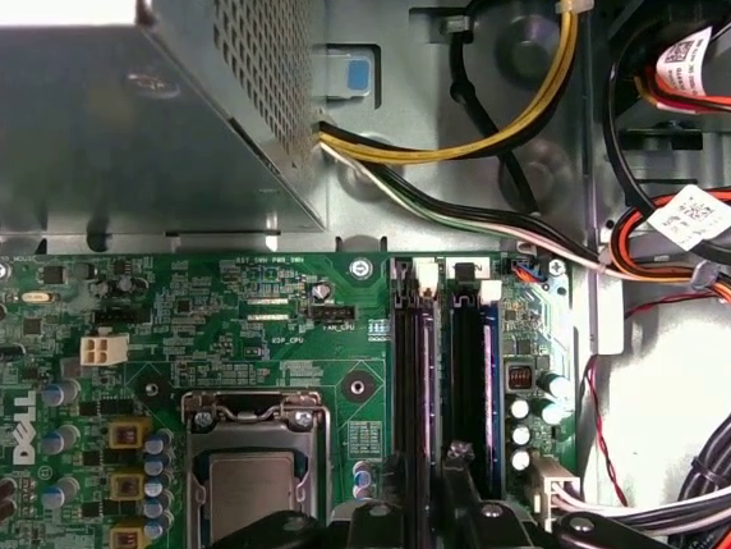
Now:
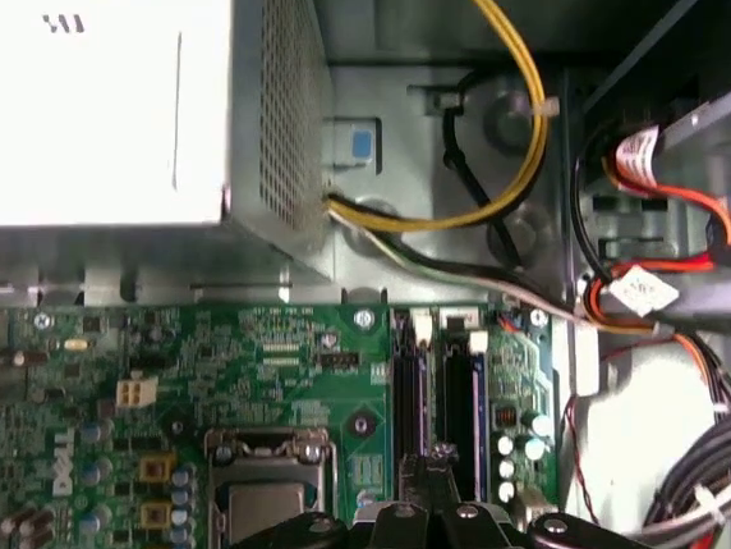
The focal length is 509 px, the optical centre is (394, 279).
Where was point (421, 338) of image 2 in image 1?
[425, 287]
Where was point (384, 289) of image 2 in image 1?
[383, 237]
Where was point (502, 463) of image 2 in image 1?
[517, 430]
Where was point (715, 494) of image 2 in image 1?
out of view
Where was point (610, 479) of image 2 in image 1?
[633, 449]
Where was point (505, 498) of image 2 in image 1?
[519, 467]
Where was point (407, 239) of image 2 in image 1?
[410, 179]
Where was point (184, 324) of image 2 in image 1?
[158, 275]
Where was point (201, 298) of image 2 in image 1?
[178, 247]
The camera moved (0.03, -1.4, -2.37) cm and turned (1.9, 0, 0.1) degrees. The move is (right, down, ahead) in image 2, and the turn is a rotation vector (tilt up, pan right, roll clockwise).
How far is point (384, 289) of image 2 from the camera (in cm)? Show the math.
Same point in image 1: (383, 237)
Lens distortion: small
Without the rotation = (383, 237) rotated by (-1.9, 0, -0.1) degrees = (383, 254)
Shift in y = 254 - 289 = -35 px
Pixels from centre = 254 - 279 = -25 px
Depth = (focal length * move down - pixels from centre * move ahead) / shift = (509 * (-1.4) - (-25) * (-2.37)) / (-35) = (-712.6 - 59.25) / (-35) = -771.85 / (-35) = 22.1 cm
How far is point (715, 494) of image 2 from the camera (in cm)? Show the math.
Same point in image 1: out of view, so can't triangulate
Estimated depth: about 15.8 cm
